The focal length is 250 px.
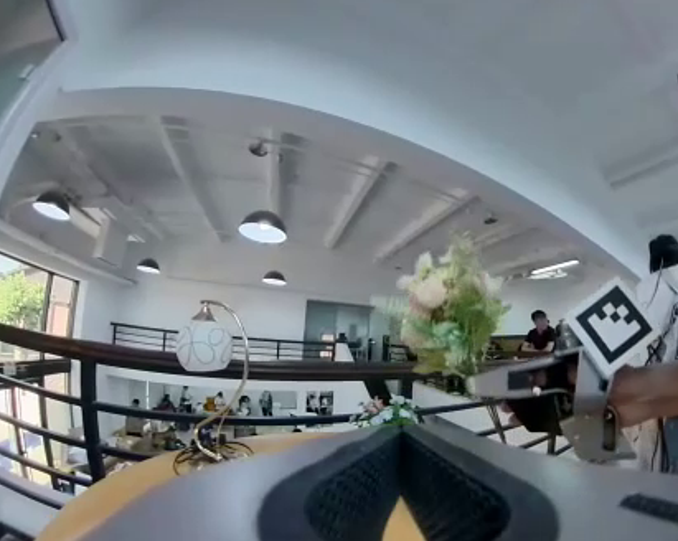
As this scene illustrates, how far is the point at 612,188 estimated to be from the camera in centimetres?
219.5

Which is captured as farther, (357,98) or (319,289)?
(319,289)

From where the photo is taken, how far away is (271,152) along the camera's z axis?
2.846 m

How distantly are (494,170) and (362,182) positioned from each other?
269.6cm

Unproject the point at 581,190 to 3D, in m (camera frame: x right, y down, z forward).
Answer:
(2.450, -0.965, 1.823)

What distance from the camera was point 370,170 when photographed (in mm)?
3483

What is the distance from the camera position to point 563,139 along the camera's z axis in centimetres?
190.7

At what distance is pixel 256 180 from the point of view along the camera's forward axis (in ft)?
12.997

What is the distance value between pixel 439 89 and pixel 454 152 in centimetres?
60.7

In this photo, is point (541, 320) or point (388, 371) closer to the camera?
point (388, 371)

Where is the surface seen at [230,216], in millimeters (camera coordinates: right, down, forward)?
(-2172, -1082, 4981)

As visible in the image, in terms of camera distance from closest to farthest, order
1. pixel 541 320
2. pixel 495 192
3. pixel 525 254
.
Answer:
1. pixel 495 192
2. pixel 541 320
3. pixel 525 254

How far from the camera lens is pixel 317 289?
5959mm

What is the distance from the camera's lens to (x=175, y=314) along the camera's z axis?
5054mm

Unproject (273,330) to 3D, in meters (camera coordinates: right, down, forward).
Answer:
(-1.509, 1.319, 5.545)

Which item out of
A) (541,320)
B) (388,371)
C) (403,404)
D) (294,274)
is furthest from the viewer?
(294,274)

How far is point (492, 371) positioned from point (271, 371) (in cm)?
81.1

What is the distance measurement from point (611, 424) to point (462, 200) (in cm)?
392.0

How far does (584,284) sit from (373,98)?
217.70 inches

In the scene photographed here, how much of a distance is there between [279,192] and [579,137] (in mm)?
4201

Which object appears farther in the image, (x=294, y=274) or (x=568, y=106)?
(x=294, y=274)

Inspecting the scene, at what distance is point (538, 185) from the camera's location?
1485mm

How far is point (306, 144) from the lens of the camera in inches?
113.09
